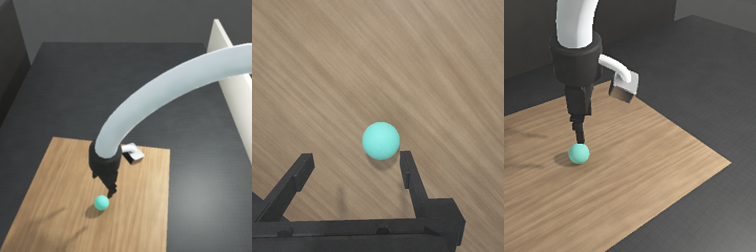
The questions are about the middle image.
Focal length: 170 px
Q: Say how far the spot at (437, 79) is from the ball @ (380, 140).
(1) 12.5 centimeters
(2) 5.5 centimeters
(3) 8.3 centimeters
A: 3
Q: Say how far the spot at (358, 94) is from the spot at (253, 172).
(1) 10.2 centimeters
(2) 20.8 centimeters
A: 2
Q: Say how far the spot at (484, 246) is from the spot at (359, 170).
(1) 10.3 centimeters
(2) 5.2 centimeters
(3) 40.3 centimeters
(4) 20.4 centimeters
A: 4
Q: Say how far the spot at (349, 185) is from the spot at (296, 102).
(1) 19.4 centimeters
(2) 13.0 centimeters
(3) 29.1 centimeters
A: 2
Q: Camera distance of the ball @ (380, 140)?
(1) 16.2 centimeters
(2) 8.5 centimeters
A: 1
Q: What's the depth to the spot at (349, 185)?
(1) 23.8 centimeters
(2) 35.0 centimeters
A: 1
